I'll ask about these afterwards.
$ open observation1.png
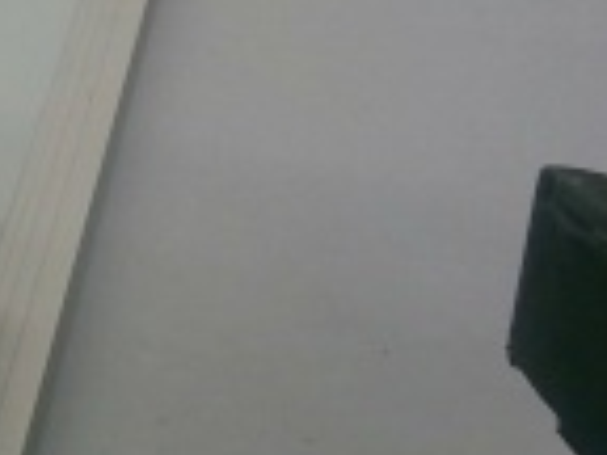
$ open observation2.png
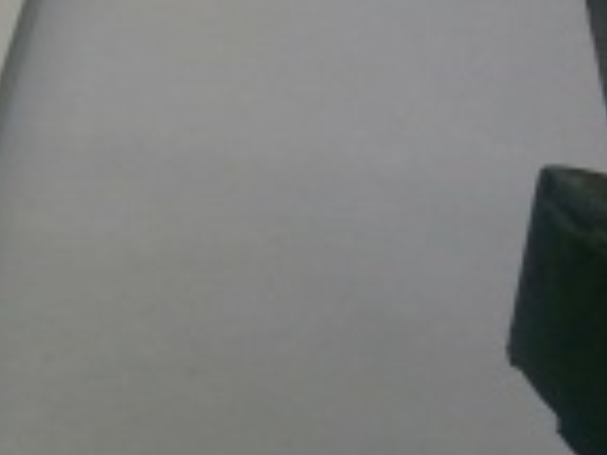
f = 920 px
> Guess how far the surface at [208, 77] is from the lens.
In camera coordinates, the surface at [208, 77] has a depth of 22.9 cm.
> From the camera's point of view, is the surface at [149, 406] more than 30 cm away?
nope
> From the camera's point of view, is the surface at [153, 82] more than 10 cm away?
yep
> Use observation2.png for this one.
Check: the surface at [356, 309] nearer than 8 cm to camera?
nope
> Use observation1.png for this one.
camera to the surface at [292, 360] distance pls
The camera sees the surface at [292, 360] at a depth of 19.3 cm.
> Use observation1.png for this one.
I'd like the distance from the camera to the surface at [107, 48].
The z-distance from the camera to the surface at [107, 48] is 22.0 cm.
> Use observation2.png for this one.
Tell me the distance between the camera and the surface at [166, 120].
The surface at [166, 120] is at a depth of 21.9 cm.
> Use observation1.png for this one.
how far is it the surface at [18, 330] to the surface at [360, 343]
The Euclidean distance from the surface at [18, 330] to the surface at [360, 343] measures 7.1 cm.
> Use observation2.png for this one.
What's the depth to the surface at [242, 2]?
From the lens, the surface at [242, 2] is about 24.6 cm away.
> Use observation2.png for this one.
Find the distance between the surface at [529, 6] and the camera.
The distance between the lens and the surface at [529, 6] is 26.4 cm.
